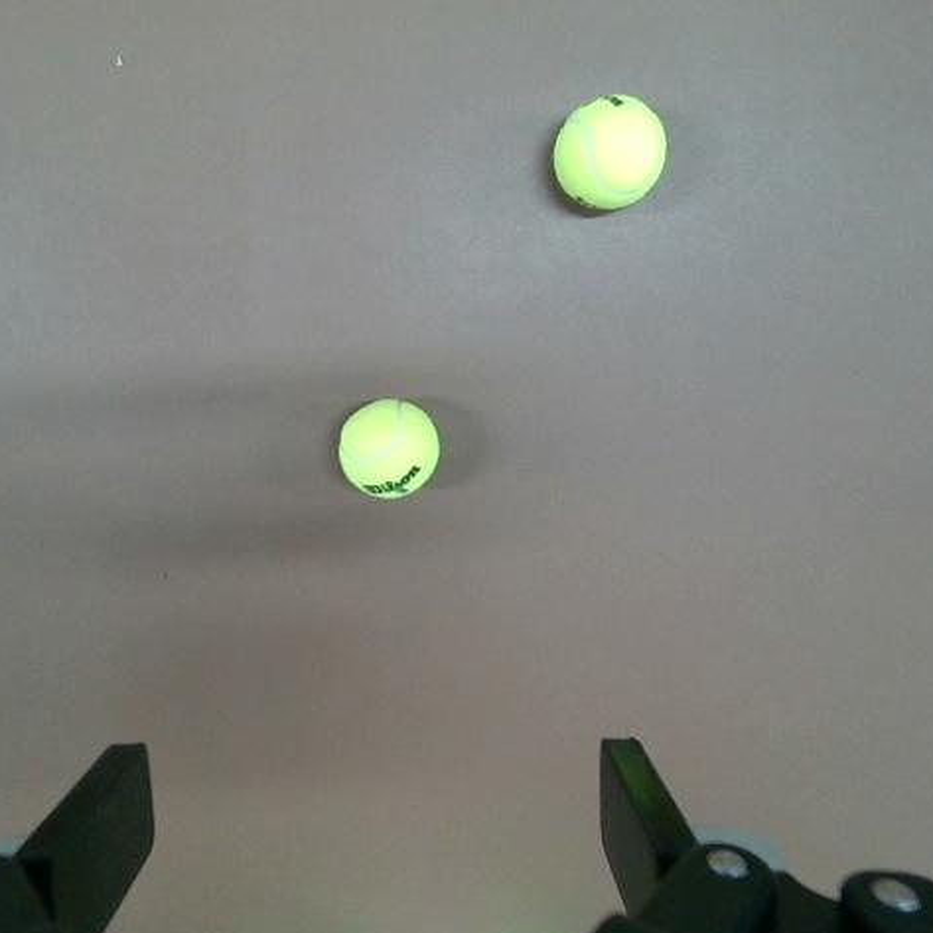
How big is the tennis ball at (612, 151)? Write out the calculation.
Actual size ≈ 6.6 cm
Endpoints: (559, 178), (661, 127)
Size in pixels = sqrt((661 - 559)^2 + (178 - 127)^2) = 114 px
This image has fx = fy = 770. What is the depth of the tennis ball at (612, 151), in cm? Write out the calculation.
Depth = focal length * actual size / size in pixels = 770 * 6.6 / 114 = 44.6 cm
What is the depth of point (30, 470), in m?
0.575
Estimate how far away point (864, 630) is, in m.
0.583
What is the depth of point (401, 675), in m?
0.606
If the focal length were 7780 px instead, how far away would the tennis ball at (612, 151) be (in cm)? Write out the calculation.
Depth = focal length * actual size / size in pixels = 7780 * 6.6 / 114 = 450.4 cm
